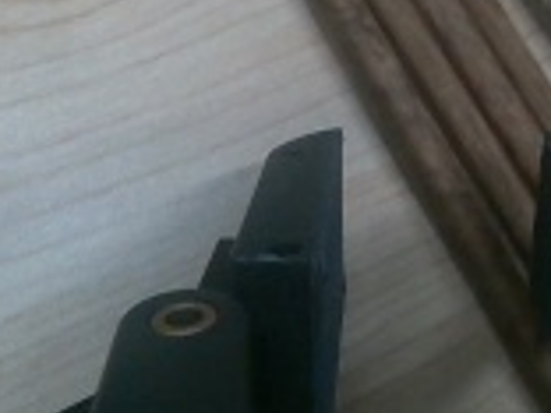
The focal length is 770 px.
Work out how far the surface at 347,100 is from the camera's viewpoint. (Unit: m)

0.123

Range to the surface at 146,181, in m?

0.119

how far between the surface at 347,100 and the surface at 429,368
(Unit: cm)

4.4

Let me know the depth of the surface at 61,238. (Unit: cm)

11.7

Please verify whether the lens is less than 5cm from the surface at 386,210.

nope

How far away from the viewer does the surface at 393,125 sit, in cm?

12.1

